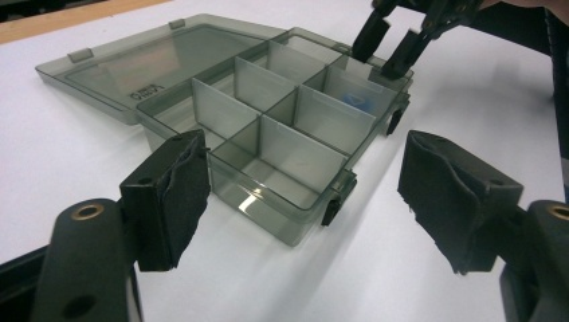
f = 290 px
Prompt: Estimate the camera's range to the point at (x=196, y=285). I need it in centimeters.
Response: 15.3 cm

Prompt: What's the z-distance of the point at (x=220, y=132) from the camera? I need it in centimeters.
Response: 22.8 cm

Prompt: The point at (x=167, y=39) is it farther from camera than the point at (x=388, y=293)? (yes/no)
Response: Yes

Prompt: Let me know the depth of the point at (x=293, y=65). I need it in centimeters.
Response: 27.2 cm

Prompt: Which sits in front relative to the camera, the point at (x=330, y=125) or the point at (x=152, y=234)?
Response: The point at (x=152, y=234)

